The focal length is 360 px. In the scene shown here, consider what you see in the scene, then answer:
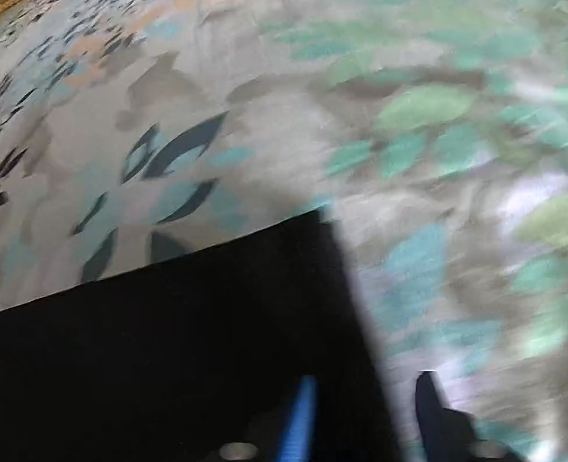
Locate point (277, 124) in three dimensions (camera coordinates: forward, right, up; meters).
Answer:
(0.199, -0.006, 0.060)

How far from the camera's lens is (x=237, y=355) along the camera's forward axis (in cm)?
13.3

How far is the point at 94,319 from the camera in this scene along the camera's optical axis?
0.510ft

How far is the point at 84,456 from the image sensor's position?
0.125m

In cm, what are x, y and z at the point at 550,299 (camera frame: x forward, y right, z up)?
(12.0, 11.2, -2.6)

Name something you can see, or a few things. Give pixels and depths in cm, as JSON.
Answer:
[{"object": "bedsheet", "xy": [413, 134], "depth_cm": 17.6}]

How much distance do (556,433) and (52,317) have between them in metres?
0.245

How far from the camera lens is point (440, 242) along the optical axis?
0.145 metres

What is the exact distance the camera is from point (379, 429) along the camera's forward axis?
0.359 ft

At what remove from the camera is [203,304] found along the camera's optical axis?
0.478ft

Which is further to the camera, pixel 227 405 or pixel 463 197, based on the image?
pixel 463 197

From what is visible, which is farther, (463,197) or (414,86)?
(414,86)

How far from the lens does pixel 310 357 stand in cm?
12.7

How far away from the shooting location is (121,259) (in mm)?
179

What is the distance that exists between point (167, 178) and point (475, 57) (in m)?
0.212

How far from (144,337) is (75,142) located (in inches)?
7.24

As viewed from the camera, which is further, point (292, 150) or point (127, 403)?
point (292, 150)

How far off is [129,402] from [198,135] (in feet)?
0.489
